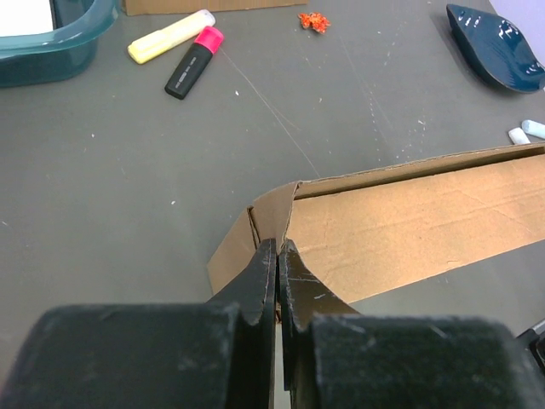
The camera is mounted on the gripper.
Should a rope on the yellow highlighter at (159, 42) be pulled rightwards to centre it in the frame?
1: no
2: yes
2
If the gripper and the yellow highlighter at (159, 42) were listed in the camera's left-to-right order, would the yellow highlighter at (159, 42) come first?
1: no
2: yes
2
